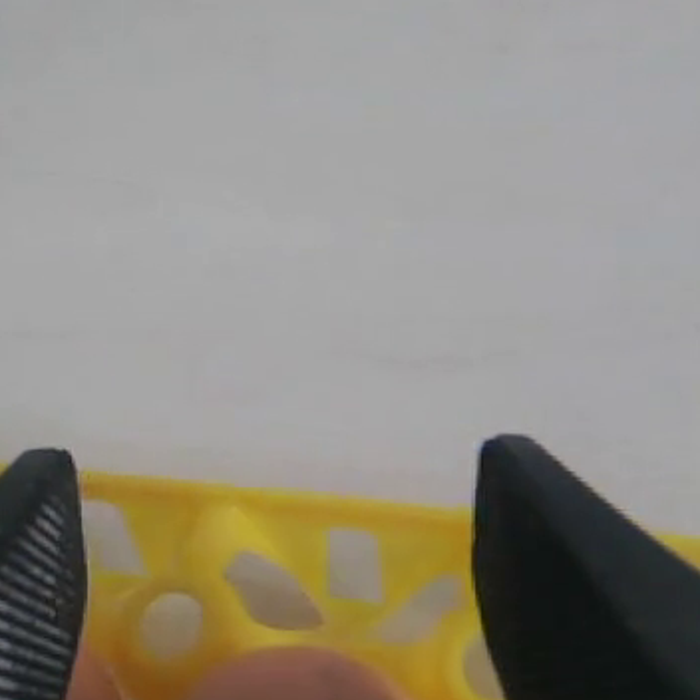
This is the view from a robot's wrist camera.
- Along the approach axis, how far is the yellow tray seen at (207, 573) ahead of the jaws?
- 3.2 cm
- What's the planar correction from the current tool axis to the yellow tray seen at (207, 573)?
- 1.0 cm to the left / 3.5 cm down
